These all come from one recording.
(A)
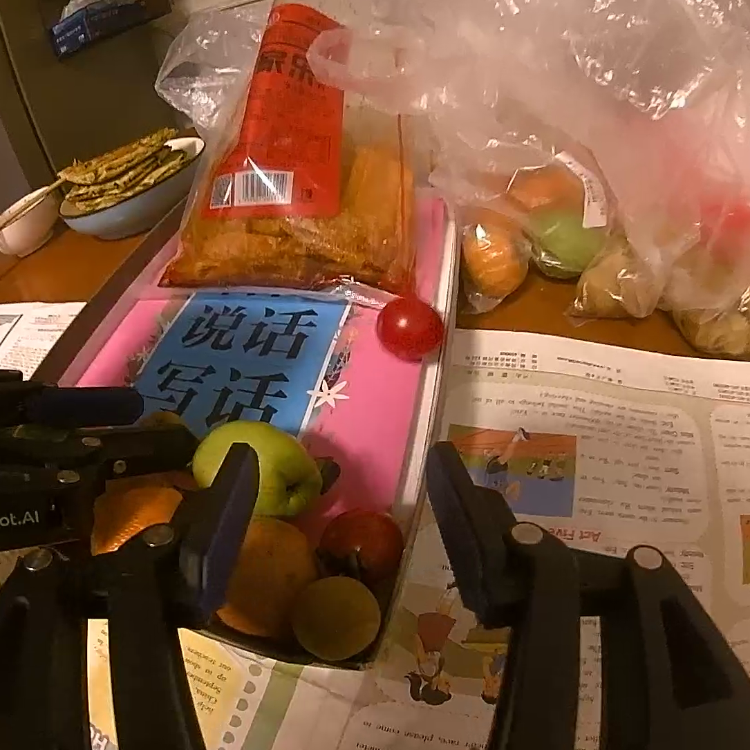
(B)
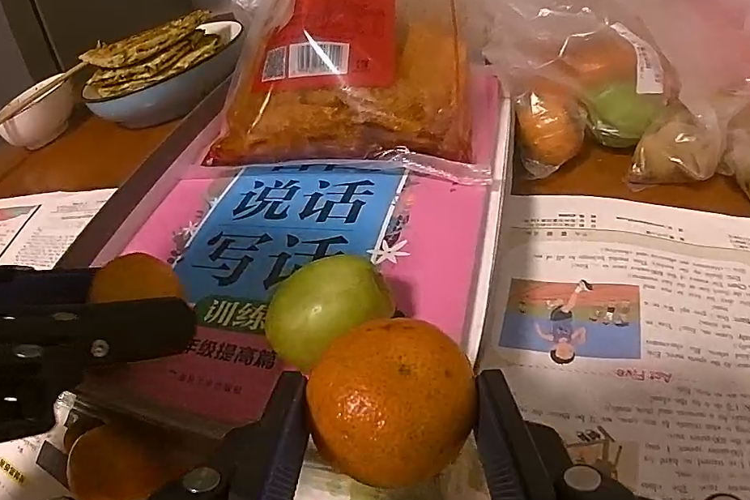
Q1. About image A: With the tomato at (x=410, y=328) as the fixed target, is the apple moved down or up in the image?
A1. Up.

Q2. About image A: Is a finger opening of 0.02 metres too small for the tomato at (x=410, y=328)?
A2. Yes.

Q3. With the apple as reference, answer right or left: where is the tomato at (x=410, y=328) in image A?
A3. Right.

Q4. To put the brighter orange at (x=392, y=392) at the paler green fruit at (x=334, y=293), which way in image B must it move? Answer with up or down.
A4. Up.

